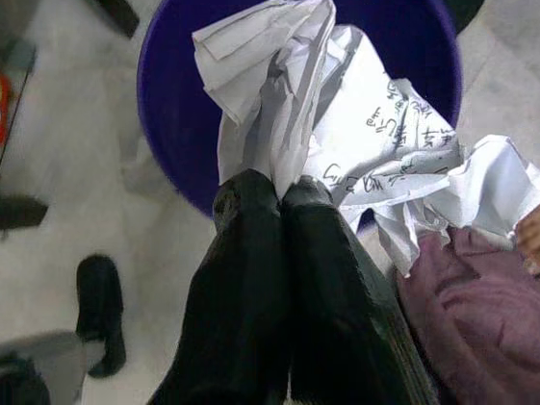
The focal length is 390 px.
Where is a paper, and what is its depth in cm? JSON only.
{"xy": [310, 101], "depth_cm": 11.0}
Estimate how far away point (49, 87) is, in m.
0.626
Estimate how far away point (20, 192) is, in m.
0.623
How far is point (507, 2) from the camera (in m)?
0.609
